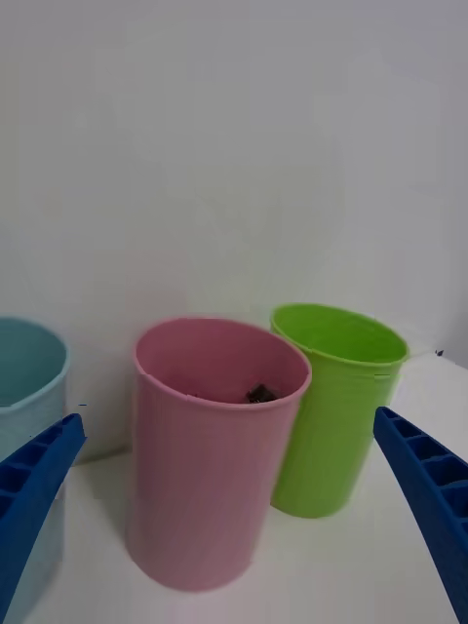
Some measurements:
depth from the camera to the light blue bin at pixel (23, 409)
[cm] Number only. 24.7
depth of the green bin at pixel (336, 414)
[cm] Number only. 40.7
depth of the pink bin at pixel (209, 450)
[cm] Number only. 29.6
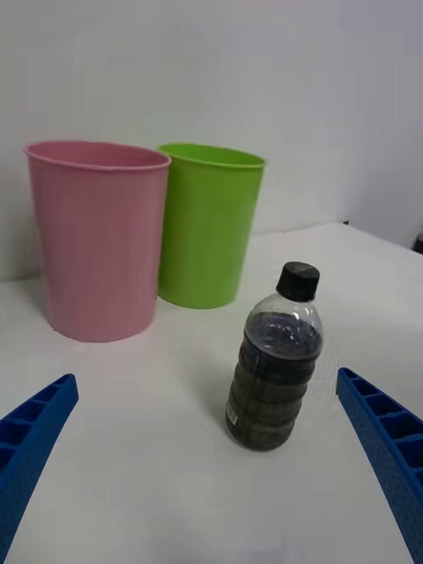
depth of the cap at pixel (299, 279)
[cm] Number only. 26.6
